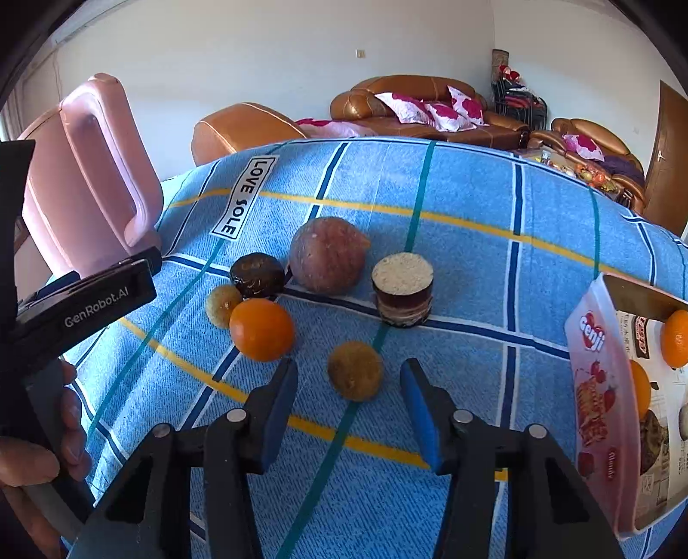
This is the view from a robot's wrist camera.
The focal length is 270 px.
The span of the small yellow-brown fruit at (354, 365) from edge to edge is 2.6 centimetres.
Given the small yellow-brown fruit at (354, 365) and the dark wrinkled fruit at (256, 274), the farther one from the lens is the dark wrinkled fruit.
